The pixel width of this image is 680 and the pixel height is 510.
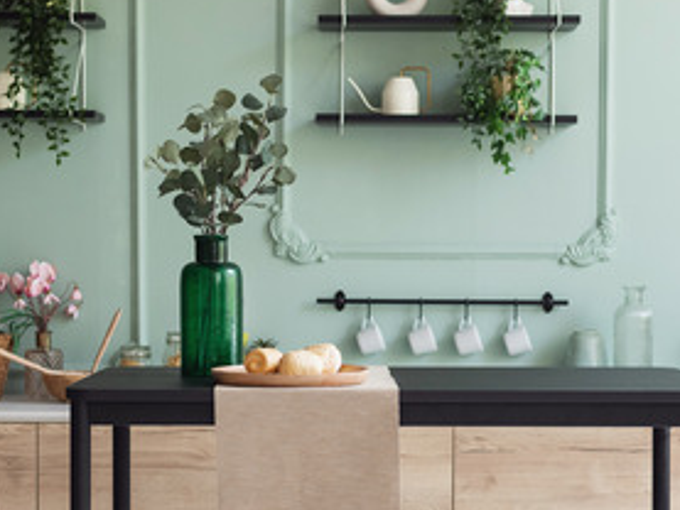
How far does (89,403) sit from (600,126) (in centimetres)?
230

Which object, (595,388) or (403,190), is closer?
(595,388)

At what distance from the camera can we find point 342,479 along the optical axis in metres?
2.68

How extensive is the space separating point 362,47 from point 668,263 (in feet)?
3.85

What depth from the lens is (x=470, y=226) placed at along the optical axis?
449 cm

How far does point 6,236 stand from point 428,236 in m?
1.32

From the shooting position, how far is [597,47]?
14.6ft

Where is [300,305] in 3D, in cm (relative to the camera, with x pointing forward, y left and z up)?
(451, 12, -16)

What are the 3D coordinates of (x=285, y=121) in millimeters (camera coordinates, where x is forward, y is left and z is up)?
(4491, 168, 418)

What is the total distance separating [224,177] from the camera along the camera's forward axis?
2.98 meters

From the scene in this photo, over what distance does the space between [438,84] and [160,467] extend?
1.45 meters

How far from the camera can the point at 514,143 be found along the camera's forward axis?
4.41 meters

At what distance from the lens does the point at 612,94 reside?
14.6ft

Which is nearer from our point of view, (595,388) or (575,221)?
(595,388)

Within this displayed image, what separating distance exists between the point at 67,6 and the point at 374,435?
88.1 inches

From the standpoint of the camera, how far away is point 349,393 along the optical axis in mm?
2670

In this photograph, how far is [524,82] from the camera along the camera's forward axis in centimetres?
428

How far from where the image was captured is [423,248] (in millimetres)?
4495

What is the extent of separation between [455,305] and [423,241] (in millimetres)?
223

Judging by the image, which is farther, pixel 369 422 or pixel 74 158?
pixel 74 158

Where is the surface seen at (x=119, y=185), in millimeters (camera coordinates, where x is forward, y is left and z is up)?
(4517, 692, 219)
